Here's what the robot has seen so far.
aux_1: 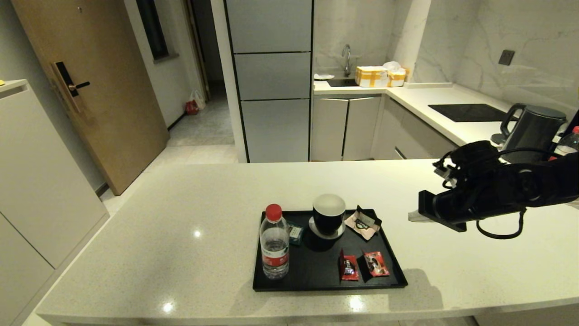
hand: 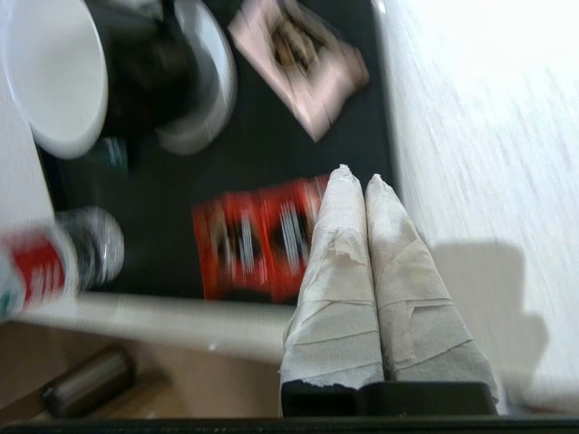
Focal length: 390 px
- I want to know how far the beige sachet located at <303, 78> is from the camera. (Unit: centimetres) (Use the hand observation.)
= 24.7
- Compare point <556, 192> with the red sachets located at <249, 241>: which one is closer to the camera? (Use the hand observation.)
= point <556, 192>
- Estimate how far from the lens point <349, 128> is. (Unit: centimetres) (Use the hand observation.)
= 24.2
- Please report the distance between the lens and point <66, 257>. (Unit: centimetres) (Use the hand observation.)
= 34.8
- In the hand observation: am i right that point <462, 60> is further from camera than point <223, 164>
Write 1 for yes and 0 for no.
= 0
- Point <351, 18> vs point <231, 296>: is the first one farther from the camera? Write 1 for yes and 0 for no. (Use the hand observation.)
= 0
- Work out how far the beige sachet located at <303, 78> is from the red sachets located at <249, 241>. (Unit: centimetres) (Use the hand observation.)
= 12.4
